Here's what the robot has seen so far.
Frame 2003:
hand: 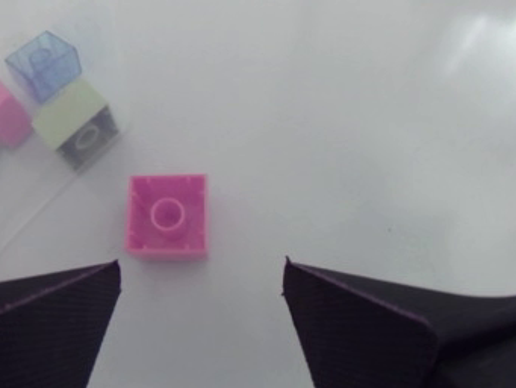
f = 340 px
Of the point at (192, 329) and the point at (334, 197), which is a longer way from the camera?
The point at (334, 197).
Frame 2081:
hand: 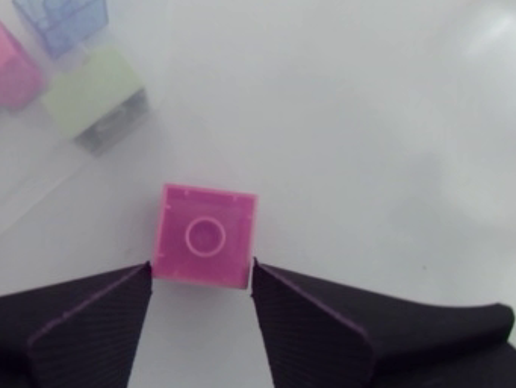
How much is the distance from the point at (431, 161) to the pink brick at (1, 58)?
193 millimetres.
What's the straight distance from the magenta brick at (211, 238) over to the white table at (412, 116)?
113 millimetres.
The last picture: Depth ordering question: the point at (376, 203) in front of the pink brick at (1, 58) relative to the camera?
No.
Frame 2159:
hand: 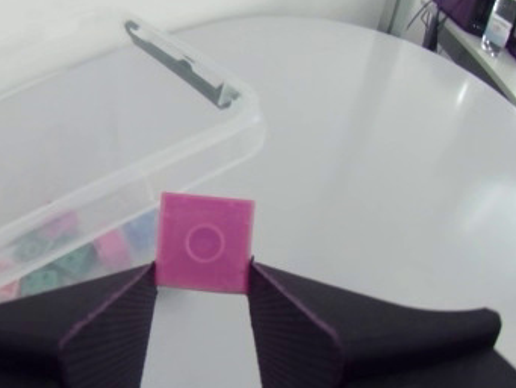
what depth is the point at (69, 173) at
332 millimetres.
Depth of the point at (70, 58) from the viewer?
466 millimetres.
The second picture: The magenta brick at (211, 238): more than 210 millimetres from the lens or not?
No.
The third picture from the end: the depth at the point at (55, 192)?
234 millimetres.
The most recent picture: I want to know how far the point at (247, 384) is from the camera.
233 millimetres.
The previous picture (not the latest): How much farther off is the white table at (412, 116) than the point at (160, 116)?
20 millimetres.
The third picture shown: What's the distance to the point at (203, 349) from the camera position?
245 millimetres.
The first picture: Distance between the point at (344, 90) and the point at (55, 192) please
253 millimetres.
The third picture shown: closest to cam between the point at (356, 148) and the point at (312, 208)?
The point at (312, 208).
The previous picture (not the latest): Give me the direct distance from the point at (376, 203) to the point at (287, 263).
46 millimetres.
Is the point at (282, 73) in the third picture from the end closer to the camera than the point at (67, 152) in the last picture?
Yes.
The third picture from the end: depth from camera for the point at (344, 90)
278 millimetres.
